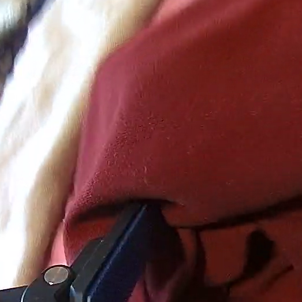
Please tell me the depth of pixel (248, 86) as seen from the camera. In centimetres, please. 12 cm
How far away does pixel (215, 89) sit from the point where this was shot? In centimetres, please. 13 cm
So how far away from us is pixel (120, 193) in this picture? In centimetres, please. 13 cm
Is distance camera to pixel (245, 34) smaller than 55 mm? no
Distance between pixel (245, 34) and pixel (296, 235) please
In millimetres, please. 81 mm
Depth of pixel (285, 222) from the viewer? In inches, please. 5 in
